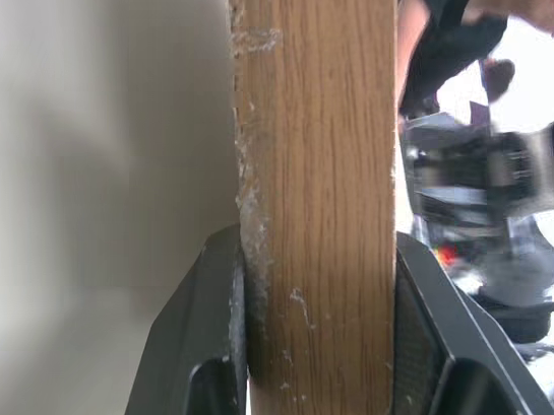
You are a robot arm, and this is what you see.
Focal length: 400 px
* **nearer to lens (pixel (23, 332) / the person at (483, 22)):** pixel (23, 332)
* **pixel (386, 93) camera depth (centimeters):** 6.6
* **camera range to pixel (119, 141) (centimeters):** 10.3
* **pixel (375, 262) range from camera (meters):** 0.067
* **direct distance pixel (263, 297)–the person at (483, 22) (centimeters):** 104.6
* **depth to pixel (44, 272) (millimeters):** 82
